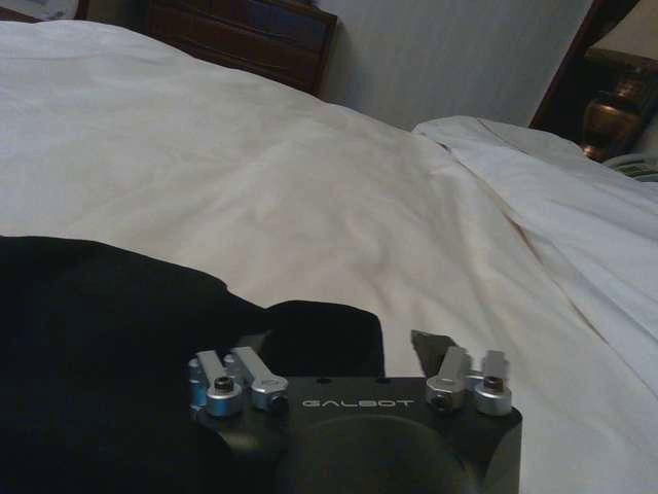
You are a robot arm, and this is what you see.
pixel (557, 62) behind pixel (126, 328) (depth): 8.5 feet
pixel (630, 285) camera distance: 1.3 feet
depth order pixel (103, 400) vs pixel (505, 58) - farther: pixel (505, 58)
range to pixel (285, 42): 8.0 feet
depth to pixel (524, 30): 9.0 feet
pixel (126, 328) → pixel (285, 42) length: 8.5 feet
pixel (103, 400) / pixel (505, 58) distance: 10.8 feet
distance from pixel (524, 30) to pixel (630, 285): 9.9 feet
